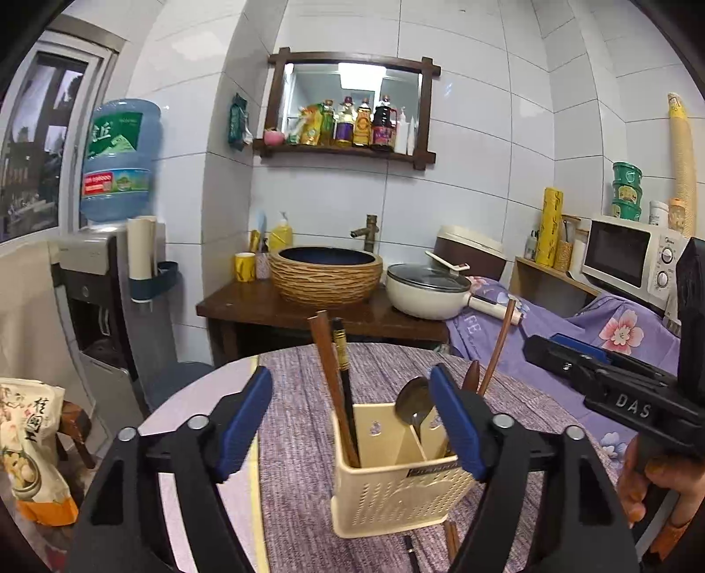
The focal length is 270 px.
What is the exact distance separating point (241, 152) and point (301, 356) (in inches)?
33.36

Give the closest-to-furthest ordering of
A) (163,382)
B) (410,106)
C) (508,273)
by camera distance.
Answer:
(163,382)
(410,106)
(508,273)

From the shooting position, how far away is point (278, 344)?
3.521 ft

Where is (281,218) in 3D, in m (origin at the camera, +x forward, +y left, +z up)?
(1.118, 0.309, 0.340)

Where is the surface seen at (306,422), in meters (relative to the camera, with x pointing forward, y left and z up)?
(0.377, 0.069, -0.193)

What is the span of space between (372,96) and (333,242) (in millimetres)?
700

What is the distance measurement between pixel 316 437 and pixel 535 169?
144.5cm

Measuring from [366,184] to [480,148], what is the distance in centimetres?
56.8

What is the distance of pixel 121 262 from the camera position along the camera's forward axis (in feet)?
1.76

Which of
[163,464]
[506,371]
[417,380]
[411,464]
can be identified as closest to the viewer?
[163,464]

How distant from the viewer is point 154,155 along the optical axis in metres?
0.64

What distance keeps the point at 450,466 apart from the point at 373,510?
82mm

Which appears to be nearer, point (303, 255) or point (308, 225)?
point (303, 255)

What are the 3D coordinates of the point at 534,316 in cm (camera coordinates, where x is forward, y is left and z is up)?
(71.7, -57.8, -6.4)

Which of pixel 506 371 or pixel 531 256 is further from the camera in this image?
pixel 531 256

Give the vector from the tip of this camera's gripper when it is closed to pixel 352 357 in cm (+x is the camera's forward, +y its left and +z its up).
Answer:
(44.5, 0.0, -9.7)

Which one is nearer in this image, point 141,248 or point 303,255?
point 141,248

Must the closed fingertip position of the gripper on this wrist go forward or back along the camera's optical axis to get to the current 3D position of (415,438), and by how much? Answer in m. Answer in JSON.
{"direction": "forward", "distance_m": 0.082}

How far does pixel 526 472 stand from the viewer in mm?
49

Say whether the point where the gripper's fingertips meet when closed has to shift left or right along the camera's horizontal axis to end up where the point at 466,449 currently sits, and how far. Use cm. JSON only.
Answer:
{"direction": "right", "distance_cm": 3.6}

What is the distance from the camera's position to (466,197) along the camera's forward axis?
1084 millimetres

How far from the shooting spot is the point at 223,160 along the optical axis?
2.565ft

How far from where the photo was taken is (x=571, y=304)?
34.52 inches

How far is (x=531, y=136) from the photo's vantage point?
0.96m

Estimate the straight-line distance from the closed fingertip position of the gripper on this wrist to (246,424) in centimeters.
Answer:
6.3

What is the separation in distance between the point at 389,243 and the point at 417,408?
1.00m

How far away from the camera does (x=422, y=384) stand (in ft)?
0.68
